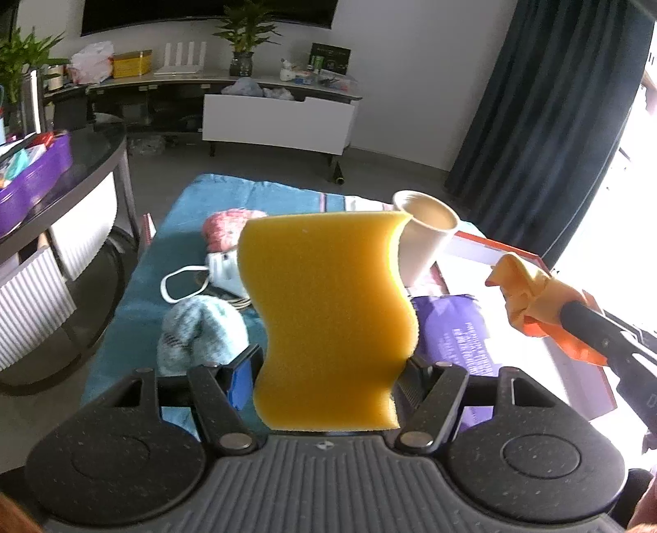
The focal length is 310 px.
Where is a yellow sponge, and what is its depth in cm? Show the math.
Location: (328, 311)
Edges: (265, 327), (415, 317)
Size in pixels = sqrt((415 - 265)^2 + (327 - 317)^2) = 150 px
Physical size: about 5.6 cm
Distance from the camera = focal length * physical size / size in pixels = 310 * 5.6 / 150 = 11.6 cm
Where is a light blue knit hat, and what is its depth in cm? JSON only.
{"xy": [201, 332], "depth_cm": 21.7}
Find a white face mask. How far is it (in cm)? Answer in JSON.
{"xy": [224, 272], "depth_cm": 24.7}
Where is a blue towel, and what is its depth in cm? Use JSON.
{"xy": [246, 192], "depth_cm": 46.7}
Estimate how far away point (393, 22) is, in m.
1.051
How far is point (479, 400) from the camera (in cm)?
8.4
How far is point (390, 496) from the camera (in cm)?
4.5
